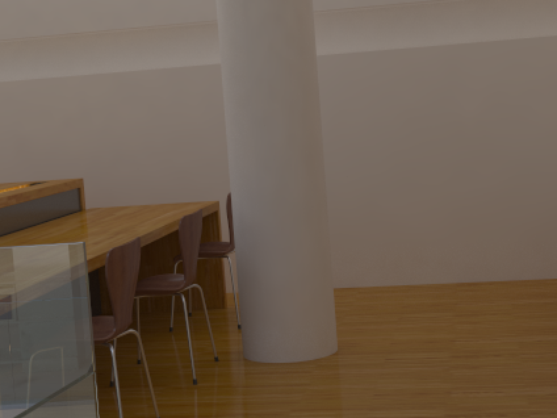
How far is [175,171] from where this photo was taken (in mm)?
7051

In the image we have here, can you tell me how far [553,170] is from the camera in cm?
668

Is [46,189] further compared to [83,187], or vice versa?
[83,187]

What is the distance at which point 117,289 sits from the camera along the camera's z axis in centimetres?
391

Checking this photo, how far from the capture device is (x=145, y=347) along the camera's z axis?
18.4ft

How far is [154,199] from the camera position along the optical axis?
7.09m

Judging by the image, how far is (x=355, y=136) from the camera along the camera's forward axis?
270 inches

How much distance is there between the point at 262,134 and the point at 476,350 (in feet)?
4.30

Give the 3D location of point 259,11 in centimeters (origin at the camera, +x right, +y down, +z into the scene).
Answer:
(-8, -85, 495)

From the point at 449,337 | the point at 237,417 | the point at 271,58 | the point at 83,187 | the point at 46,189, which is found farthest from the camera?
the point at 83,187

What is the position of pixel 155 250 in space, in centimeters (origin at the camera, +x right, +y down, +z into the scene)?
(-69, 23, 658)

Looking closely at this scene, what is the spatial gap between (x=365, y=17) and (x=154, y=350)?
8.43ft

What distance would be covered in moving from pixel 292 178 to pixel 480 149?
2.04 meters

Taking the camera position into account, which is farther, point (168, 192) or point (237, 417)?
point (168, 192)

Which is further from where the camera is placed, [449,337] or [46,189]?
[46,189]

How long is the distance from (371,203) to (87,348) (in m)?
3.71

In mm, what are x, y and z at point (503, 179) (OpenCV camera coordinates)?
(1293, -171, 6734)

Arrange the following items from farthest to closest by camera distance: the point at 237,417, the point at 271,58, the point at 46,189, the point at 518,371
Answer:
the point at 46,189 → the point at 271,58 → the point at 518,371 → the point at 237,417

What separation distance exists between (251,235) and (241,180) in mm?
245

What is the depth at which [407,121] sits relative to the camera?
6.79m

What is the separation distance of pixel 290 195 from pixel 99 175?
2.40 m

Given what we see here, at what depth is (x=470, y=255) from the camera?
681 cm

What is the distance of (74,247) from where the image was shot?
333 cm
